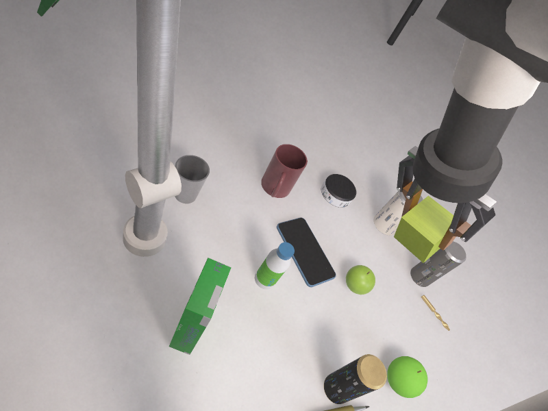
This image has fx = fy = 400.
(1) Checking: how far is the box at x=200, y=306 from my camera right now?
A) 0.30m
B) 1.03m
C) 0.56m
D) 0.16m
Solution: C) 0.56m
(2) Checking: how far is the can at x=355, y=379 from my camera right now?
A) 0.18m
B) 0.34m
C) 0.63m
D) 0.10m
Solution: C) 0.63m
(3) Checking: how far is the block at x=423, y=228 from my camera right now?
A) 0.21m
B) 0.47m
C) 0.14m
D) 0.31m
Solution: B) 0.47m
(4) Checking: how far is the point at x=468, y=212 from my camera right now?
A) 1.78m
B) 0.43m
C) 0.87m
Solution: B) 0.43m
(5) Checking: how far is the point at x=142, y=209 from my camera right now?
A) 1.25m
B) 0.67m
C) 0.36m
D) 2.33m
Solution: B) 0.67m
